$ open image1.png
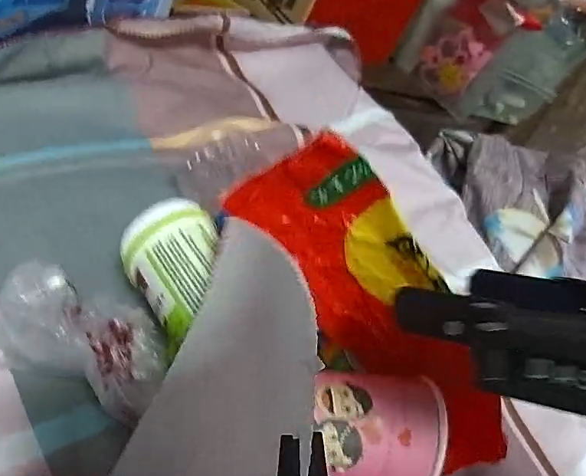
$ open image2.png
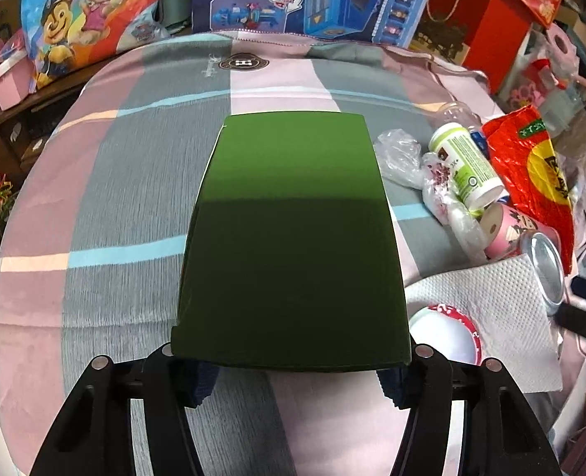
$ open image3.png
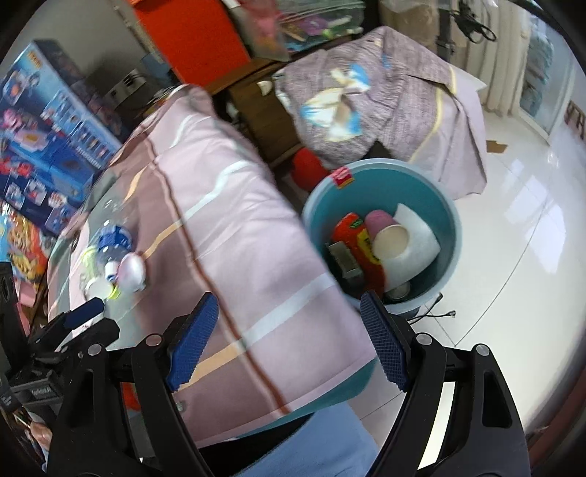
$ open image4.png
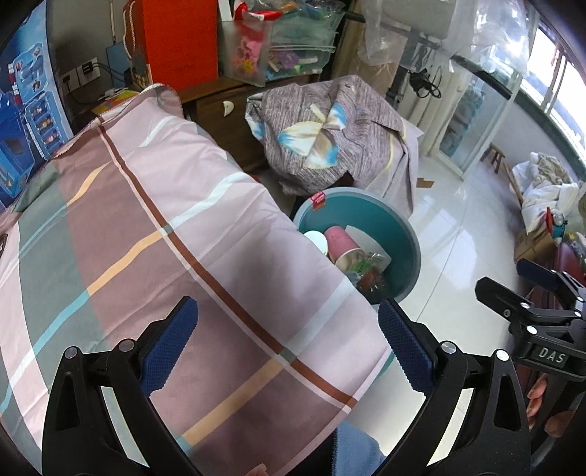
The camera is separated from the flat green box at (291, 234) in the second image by 87 millimetres.
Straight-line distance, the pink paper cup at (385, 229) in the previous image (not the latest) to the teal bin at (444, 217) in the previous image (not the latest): 107 millimetres.
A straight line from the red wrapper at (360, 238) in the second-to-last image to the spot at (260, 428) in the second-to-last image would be 351 millimetres long.
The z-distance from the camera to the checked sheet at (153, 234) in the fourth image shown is 249 millimetres.
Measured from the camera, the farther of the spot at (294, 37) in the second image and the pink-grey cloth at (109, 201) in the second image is the spot at (294, 37) in the second image.
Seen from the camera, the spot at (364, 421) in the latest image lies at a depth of 516 millimetres.
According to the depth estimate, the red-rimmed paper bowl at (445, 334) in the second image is 147 millimetres from the camera.
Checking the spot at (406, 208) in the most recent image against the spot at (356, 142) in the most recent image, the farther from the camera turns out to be the spot at (406, 208) in the most recent image.
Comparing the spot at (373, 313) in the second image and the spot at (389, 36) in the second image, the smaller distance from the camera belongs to the spot at (373, 313) in the second image.
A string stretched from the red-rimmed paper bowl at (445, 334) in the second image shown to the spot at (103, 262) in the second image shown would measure 260 millimetres.
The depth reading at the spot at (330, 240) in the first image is 219 millimetres.
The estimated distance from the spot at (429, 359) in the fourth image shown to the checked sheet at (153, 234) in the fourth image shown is 293 millimetres.
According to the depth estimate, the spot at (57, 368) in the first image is 201 millimetres from the camera.
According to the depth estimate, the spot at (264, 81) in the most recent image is 475 millimetres from the camera.
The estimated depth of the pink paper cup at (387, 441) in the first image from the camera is 189 millimetres.
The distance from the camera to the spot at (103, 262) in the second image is 159 millimetres.
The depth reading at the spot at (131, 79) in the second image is 299 millimetres.
